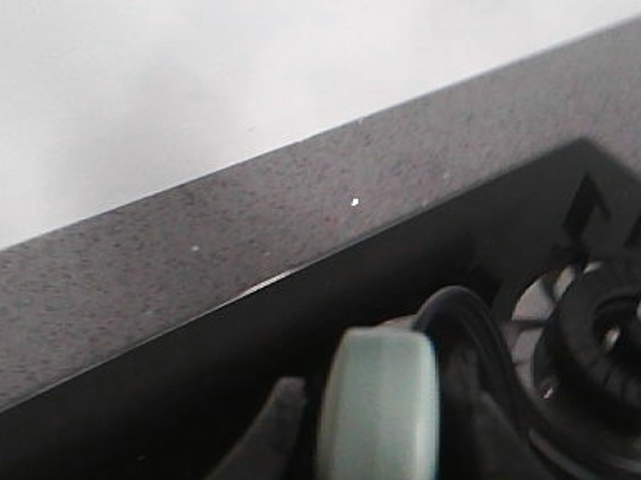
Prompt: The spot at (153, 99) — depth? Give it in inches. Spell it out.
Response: nineteen inches

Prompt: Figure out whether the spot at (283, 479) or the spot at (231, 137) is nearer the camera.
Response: the spot at (283, 479)

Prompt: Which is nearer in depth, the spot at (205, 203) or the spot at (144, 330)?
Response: the spot at (144, 330)

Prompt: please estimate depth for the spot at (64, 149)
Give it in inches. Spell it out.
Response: nineteen inches

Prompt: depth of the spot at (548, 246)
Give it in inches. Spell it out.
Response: twenty-one inches

